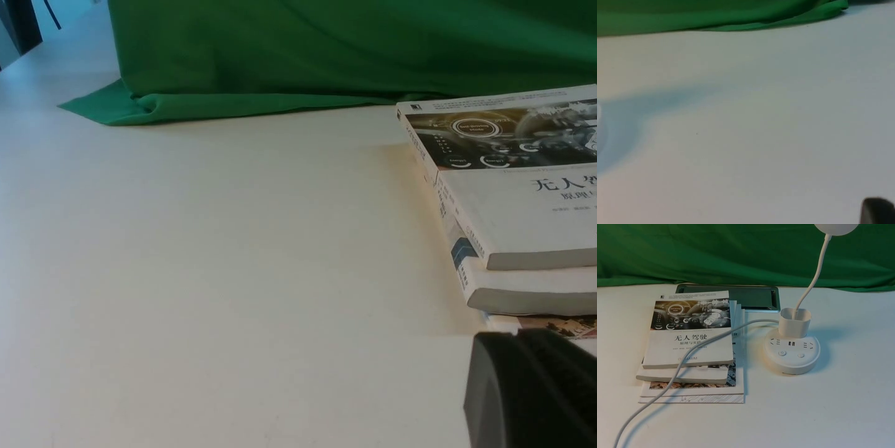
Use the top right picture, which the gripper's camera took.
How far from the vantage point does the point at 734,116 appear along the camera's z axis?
1.444 ft

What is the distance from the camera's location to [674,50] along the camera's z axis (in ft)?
1.911

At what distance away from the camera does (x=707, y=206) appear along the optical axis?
1.099 ft

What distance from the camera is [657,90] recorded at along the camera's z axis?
495mm

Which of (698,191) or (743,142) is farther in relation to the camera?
(743,142)

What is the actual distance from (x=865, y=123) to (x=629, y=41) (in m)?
0.371

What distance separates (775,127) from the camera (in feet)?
1.372

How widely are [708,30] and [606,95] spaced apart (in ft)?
0.672

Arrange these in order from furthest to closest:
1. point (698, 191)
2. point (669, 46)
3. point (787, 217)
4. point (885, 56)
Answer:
1. point (669, 46)
2. point (885, 56)
3. point (698, 191)
4. point (787, 217)

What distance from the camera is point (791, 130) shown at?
1.357ft

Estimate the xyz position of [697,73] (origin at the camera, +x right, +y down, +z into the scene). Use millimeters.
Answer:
(-60, -47, 524)

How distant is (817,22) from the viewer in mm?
637

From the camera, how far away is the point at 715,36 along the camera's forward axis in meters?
0.614

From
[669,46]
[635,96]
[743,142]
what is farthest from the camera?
[669,46]

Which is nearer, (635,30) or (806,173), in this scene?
(806,173)

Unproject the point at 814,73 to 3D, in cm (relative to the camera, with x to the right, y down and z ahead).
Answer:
(8.3, -4.6, 50.6)

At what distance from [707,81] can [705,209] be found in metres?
0.209

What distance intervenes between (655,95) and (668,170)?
0.443 ft

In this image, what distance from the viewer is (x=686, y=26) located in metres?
0.636

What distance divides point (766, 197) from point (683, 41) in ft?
1.102

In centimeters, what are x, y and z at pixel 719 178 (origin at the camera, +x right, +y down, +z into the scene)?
(-2.3, 5.7, 36.1)

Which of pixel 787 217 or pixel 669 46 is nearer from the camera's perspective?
pixel 787 217

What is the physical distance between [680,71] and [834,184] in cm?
26.4
